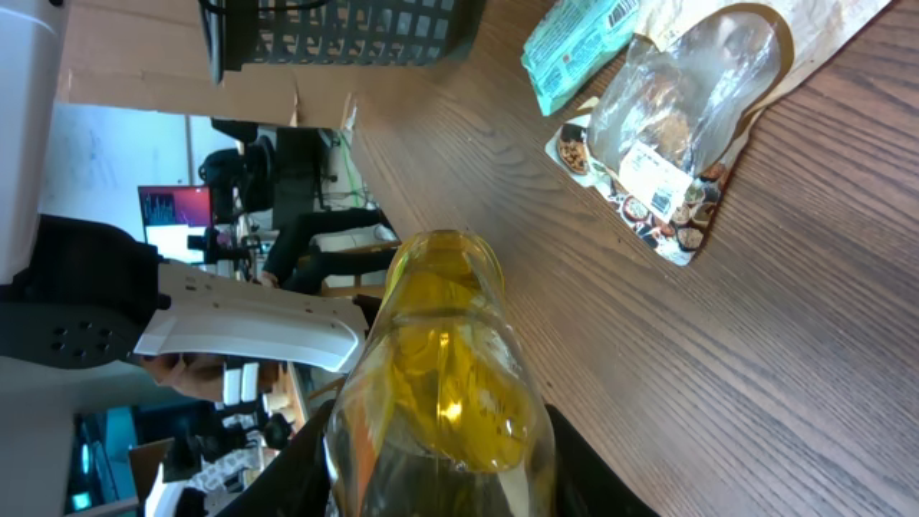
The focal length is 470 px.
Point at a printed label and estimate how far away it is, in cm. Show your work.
Position in the image: (655, 181)
Edges: (622, 160), (683, 203)
Span in the image = √((683 − 622)² + (203 − 160)²) = 75 px
Physical span ≈ 5.2 cm
Depth = focal length × physical span ÷ span in the image = 470 × 5.2 ÷ 75 = 32.6 cm
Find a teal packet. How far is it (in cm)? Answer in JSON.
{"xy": [582, 33], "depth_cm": 37.4}
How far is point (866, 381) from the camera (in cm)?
24.4
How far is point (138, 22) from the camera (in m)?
0.707
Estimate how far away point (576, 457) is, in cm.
7.1
